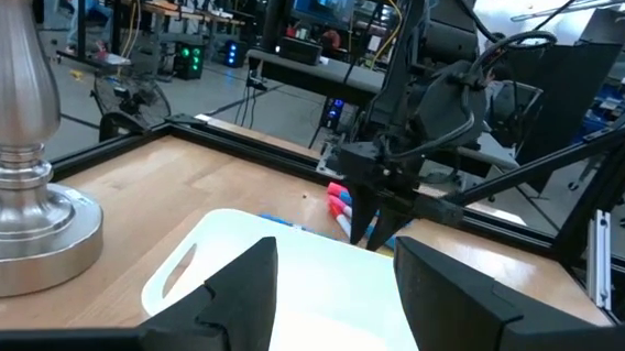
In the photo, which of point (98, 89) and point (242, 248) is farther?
point (98, 89)

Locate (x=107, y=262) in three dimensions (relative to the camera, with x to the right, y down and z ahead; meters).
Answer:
(-0.191, 0.081, 0.320)

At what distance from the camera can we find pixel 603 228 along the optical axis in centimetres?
55.4

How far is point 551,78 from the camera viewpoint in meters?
3.387

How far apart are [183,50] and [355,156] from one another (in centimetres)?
480.0

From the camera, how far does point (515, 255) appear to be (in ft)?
1.893

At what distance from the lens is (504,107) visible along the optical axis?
3165mm

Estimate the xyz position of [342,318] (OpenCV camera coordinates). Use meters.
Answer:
(0.026, 0.123, 0.303)

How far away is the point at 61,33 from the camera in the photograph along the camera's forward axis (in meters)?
4.299

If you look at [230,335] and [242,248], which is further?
[242,248]

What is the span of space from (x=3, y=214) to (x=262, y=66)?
830mm

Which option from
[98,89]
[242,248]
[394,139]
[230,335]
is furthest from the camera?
[98,89]

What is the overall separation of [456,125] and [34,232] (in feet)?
1.232

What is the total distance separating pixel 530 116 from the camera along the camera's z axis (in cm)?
331.1

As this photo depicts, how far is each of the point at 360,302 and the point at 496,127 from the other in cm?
338.2

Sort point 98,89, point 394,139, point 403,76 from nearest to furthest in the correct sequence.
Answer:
point 394,139, point 403,76, point 98,89

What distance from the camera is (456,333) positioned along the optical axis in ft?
0.236

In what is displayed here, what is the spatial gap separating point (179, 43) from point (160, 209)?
4726 mm

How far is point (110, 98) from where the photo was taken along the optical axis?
92.03 inches

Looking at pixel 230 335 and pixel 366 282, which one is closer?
pixel 230 335

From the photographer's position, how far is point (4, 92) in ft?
0.780

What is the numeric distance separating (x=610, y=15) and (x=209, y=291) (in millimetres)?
6072

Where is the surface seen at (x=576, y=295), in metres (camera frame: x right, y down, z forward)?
(0.377, 0.172, 0.514)
